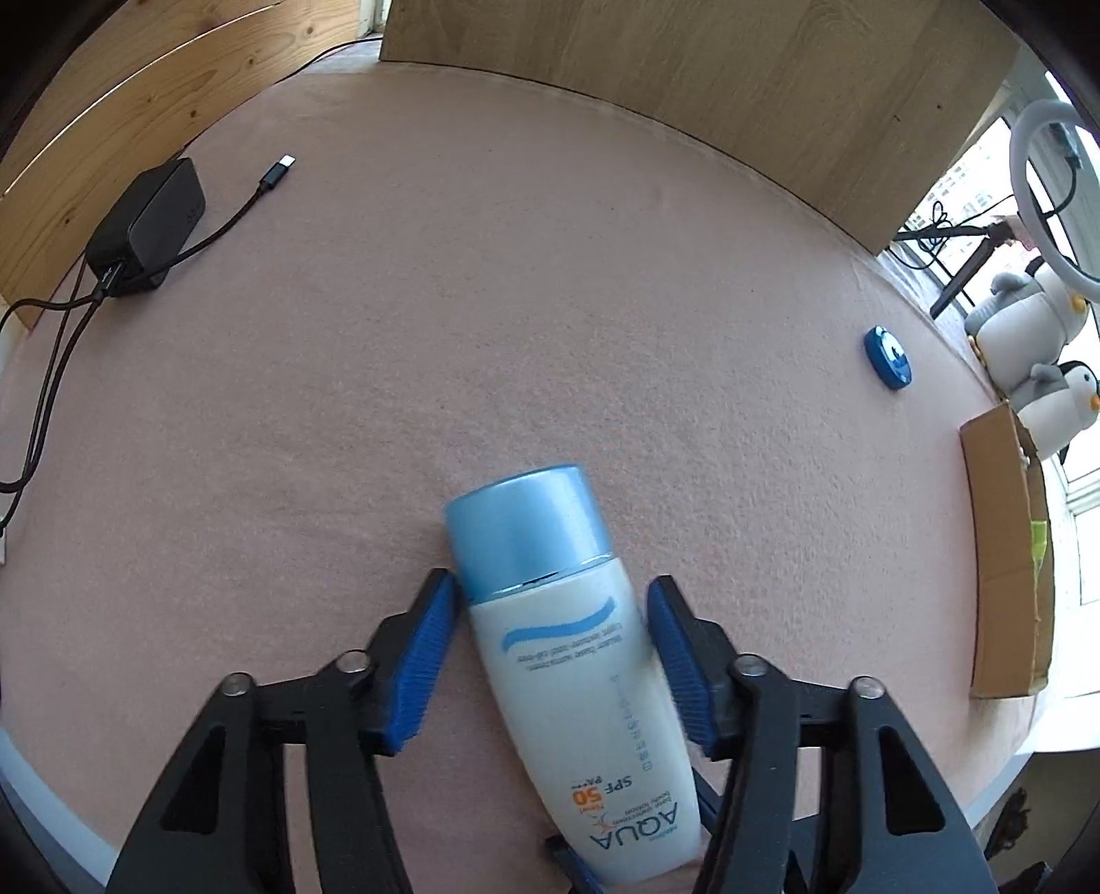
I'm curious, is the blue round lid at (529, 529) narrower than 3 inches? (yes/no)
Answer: Yes
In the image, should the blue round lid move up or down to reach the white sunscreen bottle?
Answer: Down
